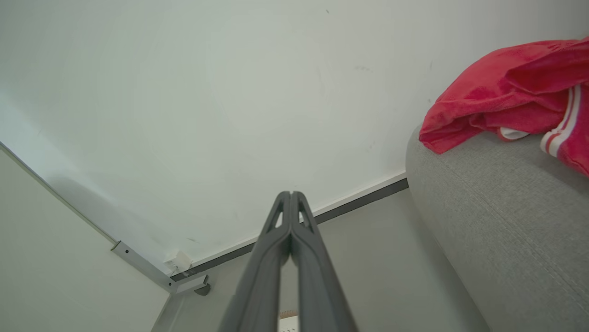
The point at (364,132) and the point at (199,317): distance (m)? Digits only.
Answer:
0.91
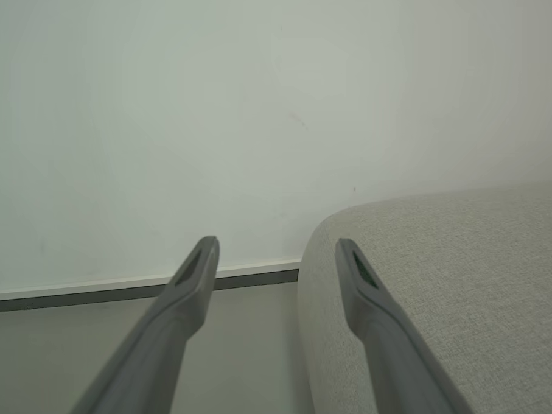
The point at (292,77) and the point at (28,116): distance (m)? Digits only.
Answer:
0.52
